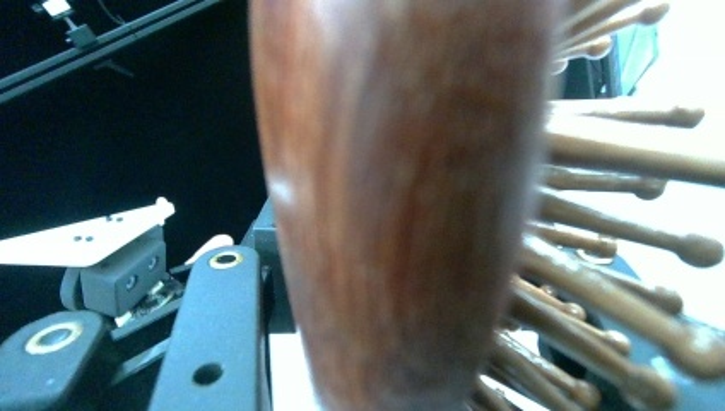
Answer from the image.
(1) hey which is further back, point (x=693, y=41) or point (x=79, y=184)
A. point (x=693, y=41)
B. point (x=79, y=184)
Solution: A
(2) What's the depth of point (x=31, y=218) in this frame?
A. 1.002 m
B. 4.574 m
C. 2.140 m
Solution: A
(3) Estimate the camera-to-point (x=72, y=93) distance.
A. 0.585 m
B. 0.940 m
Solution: B
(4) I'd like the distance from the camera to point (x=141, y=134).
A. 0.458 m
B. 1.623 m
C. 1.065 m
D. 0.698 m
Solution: C
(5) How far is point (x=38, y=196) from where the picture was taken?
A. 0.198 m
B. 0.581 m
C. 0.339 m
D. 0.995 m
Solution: D
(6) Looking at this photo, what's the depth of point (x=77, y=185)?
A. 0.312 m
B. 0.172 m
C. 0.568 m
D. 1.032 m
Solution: D
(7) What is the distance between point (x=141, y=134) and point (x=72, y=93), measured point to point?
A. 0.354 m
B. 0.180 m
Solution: B
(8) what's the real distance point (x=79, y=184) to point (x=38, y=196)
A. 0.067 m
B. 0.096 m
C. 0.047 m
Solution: B
